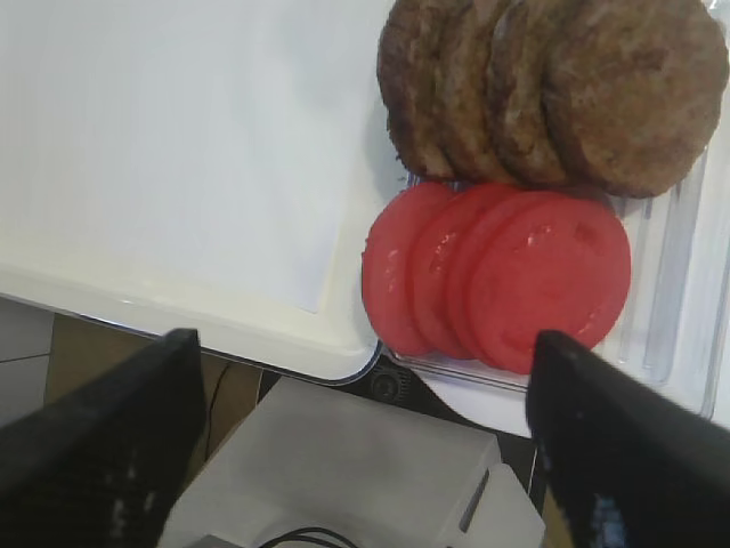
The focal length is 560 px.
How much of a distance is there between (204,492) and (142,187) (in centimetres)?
55.4

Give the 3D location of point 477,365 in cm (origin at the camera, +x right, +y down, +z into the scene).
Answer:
(5.7, 5.6, 29.0)

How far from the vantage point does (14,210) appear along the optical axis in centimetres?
37.9

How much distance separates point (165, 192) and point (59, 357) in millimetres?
1174

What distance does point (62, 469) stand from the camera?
0.069 meters

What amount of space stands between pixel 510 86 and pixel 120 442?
0.632 feet

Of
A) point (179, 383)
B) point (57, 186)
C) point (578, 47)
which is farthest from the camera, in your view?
point (57, 186)

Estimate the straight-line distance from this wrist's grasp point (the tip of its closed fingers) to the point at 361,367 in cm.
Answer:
16.9

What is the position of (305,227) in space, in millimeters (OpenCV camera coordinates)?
(-36, -17, 319)

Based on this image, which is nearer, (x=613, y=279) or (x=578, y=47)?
(x=578, y=47)

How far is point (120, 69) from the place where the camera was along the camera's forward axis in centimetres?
35.7

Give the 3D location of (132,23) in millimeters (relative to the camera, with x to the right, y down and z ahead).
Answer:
(-149, -148, 356)

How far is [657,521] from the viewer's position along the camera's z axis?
73 mm

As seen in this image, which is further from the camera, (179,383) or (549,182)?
(549,182)

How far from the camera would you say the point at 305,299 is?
12.50 inches

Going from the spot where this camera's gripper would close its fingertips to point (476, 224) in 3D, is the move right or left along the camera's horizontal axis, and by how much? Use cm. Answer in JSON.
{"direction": "right", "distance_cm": 4.6}

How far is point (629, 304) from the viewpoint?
0.885ft

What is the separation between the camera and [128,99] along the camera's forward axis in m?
0.355

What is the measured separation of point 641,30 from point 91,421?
0.241 m

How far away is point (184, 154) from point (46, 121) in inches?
4.30

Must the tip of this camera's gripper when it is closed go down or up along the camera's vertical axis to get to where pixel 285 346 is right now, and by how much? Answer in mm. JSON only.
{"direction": "down", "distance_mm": 25}

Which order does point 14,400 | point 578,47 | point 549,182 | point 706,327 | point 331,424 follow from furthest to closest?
point 14,400
point 331,424
point 706,327
point 549,182
point 578,47

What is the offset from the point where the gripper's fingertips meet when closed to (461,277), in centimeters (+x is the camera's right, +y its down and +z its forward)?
(4.0, -1.6, 11.5)

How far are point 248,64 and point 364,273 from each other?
170 millimetres

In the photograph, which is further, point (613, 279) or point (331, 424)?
point (331, 424)

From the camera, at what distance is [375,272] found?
23.4 centimetres

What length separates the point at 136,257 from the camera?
1.149 feet
